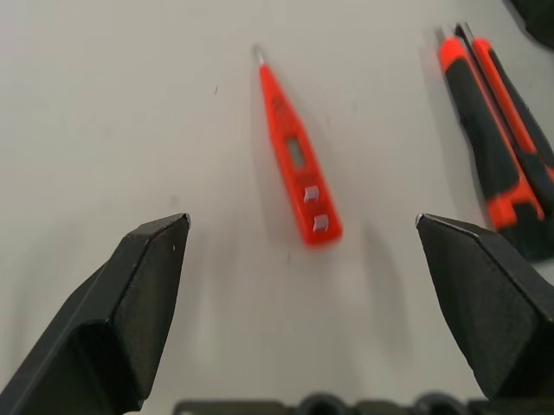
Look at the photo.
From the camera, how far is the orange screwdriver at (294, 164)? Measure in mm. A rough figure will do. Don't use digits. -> One hundred forty-eight millimetres.
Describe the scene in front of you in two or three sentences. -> A red pen-shaped tool with a metal tip, a small display window and two silvery buttons lies on a pale, smooth surface. To the right are black and red-orange handled tools lying side by side, with part of a dark object in the top right corner. Two black gripper jaws reach in from the lower left and lower right.
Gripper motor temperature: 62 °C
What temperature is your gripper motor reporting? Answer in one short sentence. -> My gripper motor is reporting 62 °C.
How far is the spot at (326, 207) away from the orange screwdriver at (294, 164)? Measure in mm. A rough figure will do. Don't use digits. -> Twenty-three millimetres.
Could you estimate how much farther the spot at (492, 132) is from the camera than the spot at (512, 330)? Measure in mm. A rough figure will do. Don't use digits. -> One hundred one millimetres.
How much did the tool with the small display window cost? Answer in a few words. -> Can't tell from the photo.
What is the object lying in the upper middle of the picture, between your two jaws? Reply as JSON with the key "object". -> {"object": "red pen-shaped tester with a metal tip"}
